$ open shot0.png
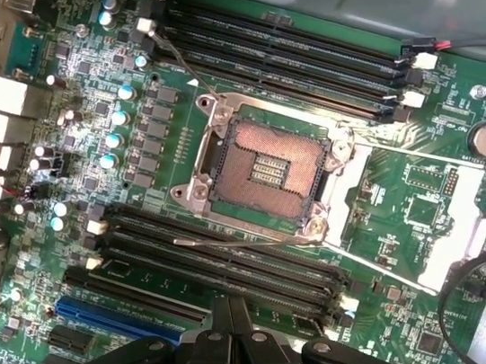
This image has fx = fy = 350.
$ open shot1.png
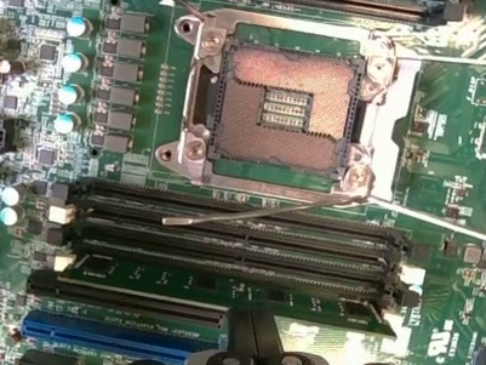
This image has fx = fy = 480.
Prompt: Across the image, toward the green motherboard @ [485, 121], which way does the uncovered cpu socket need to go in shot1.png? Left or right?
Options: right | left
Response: right

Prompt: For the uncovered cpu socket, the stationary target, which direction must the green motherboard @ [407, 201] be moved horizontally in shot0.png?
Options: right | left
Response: left

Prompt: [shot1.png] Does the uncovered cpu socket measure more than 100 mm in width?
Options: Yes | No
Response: No

